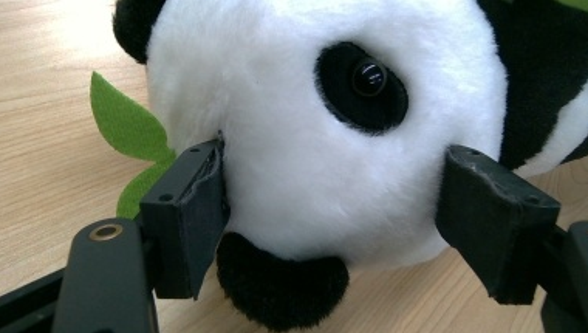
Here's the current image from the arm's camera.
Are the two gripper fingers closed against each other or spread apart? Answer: They are spread apart.
Is point (192, 132) nearer the camera than point (119, 208), or is it the reverse? Answer: point (192, 132)
Along the viewing direction, how far away is point (98, 250)? Report lengths in centimeters. Just the number. Answer: 5.7
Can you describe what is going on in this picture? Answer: A black and white plush panda with a shiny dark eye rests on a light wood-grain surface. Two black gripper fingers are on either side of it, and green leaf shapes show at the left.
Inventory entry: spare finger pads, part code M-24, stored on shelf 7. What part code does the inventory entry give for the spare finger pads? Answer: Part code M-24
